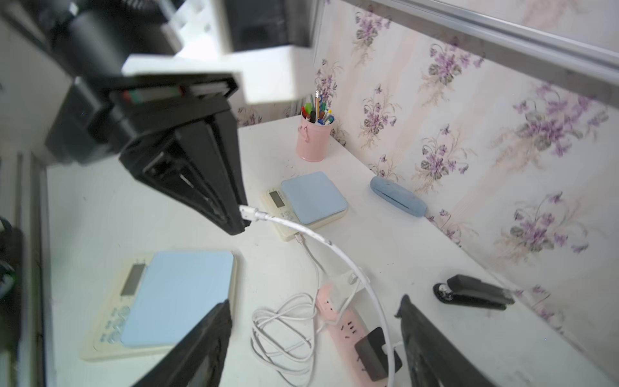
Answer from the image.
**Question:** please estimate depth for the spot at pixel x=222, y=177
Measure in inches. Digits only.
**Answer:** 5.8

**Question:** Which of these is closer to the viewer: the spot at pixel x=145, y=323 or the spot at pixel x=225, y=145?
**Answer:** spot at pixel x=225, y=145

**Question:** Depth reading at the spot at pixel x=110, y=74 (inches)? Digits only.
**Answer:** 4.5

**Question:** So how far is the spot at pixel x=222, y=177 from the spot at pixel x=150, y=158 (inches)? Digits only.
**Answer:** 1.7

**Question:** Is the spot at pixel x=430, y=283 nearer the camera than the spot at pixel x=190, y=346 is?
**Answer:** nope

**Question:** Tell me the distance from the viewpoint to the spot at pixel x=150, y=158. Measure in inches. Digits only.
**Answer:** 5.2

